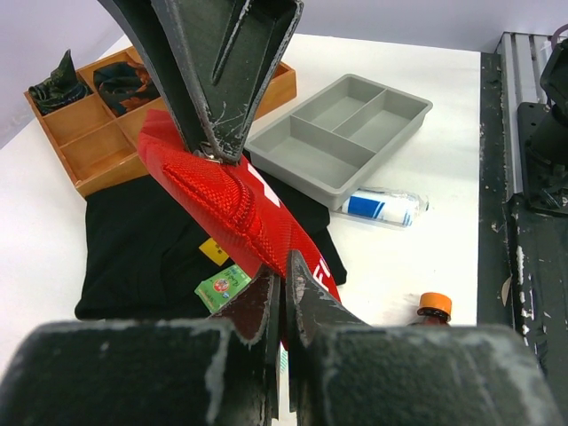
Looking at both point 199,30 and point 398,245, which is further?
point 398,245

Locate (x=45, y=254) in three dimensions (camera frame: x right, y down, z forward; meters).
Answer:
(-0.299, 0.051, 0.421)

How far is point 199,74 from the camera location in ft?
0.387

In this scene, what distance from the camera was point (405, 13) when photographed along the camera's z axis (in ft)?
2.144

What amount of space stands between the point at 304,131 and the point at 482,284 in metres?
0.278

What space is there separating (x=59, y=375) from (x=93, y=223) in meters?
0.438

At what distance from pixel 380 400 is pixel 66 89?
0.628 metres

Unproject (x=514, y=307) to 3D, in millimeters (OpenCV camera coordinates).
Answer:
(230, 97, 350)

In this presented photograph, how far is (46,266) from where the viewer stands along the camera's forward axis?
16.16 inches

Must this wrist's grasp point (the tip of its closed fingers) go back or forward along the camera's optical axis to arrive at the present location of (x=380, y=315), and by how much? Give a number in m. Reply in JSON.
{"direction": "forward", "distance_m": 0.200}

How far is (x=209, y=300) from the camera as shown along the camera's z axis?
12.99 inches

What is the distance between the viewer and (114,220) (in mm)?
410

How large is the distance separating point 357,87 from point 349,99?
2.2 cm

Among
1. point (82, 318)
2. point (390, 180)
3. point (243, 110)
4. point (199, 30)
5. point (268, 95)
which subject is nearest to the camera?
point (199, 30)

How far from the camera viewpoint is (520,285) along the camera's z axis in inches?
14.07

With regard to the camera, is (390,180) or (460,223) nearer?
(460,223)

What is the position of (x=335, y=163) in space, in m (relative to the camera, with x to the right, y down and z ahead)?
(0.060, -0.062, 0.445)

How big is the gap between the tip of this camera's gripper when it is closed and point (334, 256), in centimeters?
23.6

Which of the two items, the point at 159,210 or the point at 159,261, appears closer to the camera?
the point at 159,261

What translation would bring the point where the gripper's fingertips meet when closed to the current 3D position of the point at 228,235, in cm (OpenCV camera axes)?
(-1.8, -1.1, -3.4)

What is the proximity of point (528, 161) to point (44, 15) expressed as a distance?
0.775 m

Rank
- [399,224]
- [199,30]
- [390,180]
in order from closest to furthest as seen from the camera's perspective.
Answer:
[199,30]
[399,224]
[390,180]

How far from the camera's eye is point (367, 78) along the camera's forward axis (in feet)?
1.898

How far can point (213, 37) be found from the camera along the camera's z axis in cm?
11.8

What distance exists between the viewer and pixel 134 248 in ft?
1.261

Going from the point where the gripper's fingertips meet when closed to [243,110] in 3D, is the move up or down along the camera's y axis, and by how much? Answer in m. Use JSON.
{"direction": "up", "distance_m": 0.059}

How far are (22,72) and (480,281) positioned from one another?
2.407ft
